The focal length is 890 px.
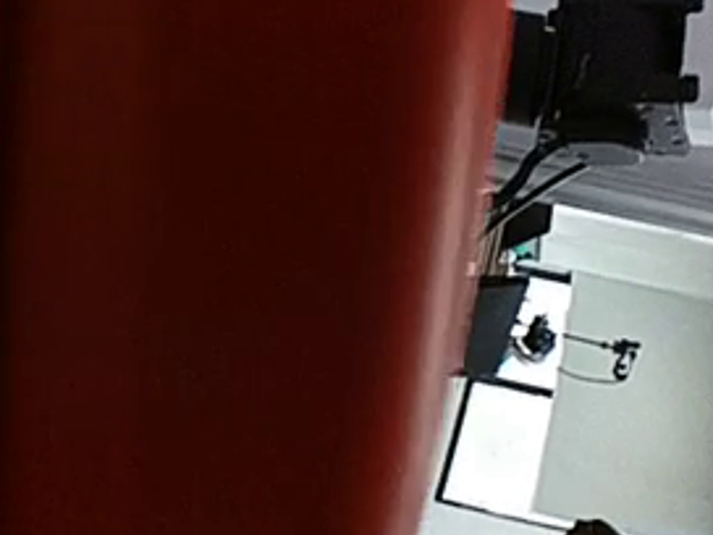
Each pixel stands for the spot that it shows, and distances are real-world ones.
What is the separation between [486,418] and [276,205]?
197.51 inches

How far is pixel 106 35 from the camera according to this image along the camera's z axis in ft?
0.13

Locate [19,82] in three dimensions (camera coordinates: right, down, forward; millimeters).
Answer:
(-17, -9, 41)

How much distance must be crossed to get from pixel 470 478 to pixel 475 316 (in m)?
3.21

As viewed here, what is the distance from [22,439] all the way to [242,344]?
1.5cm

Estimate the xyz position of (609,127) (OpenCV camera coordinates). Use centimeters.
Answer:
(12.7, -6.6, 43.1)

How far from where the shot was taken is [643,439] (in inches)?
193.44

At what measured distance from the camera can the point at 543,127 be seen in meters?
0.46

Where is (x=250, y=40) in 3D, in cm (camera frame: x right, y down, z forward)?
(-0.5, -1.1, 4.1)

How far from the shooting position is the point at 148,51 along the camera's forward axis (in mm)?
41

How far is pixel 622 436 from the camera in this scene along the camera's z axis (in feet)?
16.17

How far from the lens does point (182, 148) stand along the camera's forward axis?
1.69 inches

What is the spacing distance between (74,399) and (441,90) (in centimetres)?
2.6

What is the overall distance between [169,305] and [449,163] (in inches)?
0.64

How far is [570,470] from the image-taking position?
16.056 feet

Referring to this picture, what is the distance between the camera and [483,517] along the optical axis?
16.070 ft

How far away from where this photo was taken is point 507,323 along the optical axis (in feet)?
6.49
